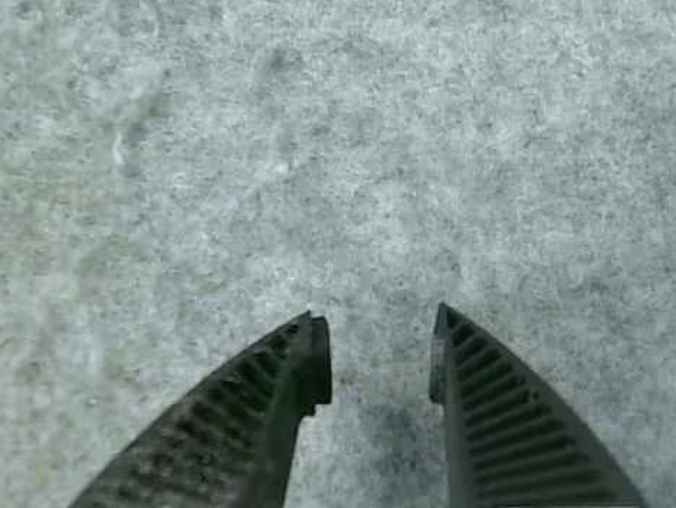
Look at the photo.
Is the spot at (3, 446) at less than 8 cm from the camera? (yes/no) No.
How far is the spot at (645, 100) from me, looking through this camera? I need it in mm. Maybe 154 mm.
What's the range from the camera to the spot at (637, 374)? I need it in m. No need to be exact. Close to 0.14 m.
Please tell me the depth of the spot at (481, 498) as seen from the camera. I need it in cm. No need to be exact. Around 9 cm.
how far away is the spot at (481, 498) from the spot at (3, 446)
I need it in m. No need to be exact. My estimate is 0.11 m.
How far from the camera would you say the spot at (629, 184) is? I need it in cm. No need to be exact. Roughly 15 cm.
